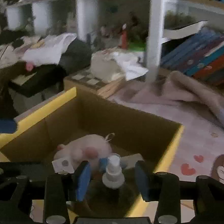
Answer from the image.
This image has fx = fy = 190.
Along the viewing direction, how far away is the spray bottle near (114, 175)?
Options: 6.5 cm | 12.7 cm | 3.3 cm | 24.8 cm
24.8 cm

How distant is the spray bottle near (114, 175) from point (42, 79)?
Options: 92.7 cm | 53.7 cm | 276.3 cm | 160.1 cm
53.7 cm

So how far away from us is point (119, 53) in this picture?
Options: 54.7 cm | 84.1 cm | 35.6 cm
54.7 cm

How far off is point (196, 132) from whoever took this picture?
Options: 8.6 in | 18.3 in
18.3 in

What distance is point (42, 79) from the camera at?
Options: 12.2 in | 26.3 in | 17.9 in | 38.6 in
26.3 in

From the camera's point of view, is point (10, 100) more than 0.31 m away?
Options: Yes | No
Yes

